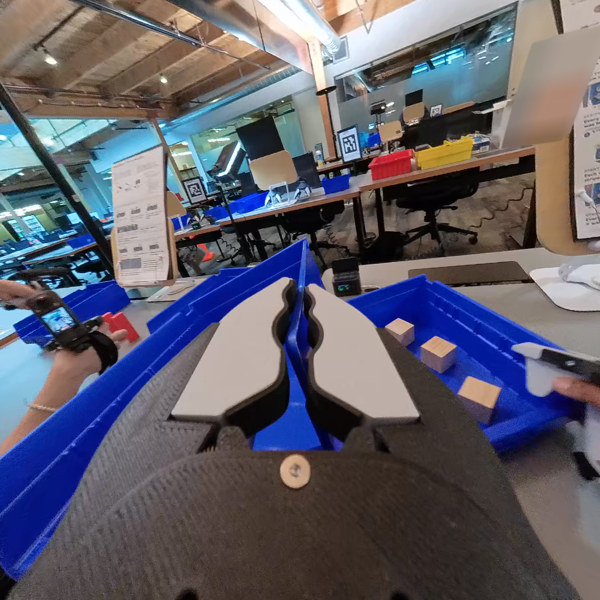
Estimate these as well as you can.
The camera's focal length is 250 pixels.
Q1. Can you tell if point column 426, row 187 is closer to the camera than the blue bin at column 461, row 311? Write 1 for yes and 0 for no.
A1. 0

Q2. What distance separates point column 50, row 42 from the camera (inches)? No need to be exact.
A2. 151in

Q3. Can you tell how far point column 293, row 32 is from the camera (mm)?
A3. 4542mm

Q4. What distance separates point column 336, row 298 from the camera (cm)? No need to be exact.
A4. 11cm

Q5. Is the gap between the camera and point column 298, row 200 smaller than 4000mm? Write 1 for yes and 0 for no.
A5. 1

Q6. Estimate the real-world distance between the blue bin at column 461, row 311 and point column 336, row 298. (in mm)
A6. 412mm

